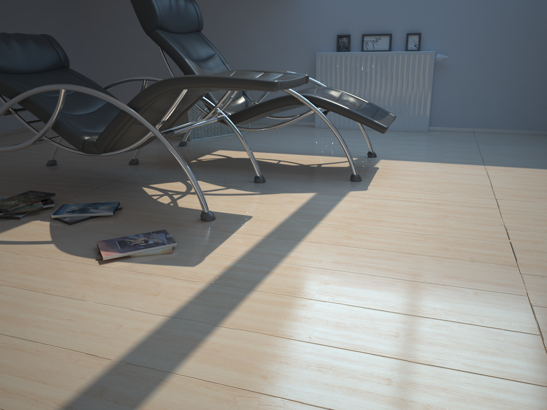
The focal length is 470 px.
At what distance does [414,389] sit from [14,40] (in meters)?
3.04

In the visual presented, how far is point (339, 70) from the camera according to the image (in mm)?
4983

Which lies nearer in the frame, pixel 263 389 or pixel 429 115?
pixel 263 389

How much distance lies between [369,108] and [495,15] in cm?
205

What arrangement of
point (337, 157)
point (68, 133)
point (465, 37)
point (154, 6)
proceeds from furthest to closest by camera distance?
point (465, 37), point (337, 157), point (154, 6), point (68, 133)

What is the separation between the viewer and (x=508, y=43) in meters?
4.52

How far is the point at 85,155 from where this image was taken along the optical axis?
8.68 feet

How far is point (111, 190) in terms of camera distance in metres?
2.98

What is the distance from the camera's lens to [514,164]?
11.5ft

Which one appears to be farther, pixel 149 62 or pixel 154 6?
pixel 149 62

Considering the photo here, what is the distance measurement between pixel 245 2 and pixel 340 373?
4791 mm

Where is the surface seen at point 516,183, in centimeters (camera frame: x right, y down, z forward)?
(155, -14, 302)

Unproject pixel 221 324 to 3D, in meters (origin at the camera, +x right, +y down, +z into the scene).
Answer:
(-0.17, 0.38, 1.50)

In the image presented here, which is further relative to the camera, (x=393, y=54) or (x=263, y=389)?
(x=393, y=54)

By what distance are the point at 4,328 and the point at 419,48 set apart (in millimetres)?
4430

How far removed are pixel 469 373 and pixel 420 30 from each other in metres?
4.21

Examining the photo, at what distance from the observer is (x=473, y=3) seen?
4.51m

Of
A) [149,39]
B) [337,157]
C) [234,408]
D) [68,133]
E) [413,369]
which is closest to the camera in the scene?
[234,408]

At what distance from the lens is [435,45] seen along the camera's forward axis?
4731mm

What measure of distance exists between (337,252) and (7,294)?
1281 mm

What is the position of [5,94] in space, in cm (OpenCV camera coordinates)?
(-152, -62, 268)

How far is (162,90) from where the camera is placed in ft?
7.68

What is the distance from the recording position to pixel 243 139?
10.1ft
